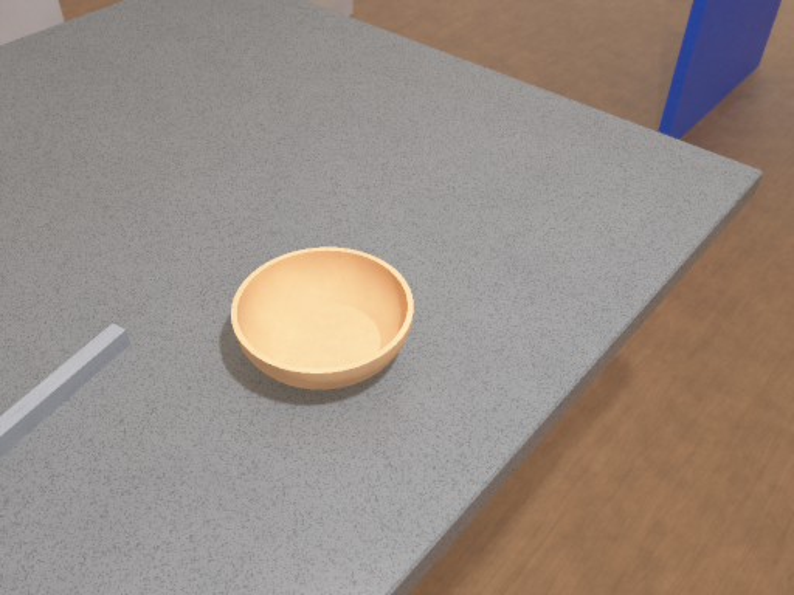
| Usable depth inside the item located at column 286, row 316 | 4 cm |
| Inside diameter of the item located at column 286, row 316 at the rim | 12 cm |
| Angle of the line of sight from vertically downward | 47 degrees |
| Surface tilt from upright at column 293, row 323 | 89 degrees |
